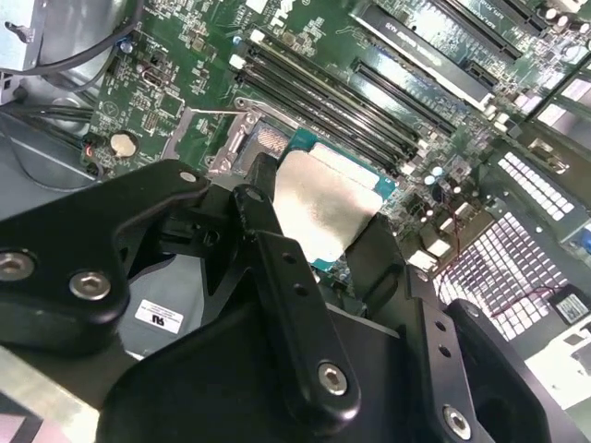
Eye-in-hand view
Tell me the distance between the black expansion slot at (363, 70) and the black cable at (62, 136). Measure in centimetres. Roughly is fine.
26
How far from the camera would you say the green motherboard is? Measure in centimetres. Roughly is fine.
27
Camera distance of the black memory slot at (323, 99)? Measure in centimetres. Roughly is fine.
27
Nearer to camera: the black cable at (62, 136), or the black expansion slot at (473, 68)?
black expansion slot
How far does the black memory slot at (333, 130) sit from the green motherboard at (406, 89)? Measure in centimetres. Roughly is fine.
6
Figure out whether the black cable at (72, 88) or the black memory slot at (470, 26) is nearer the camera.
black memory slot
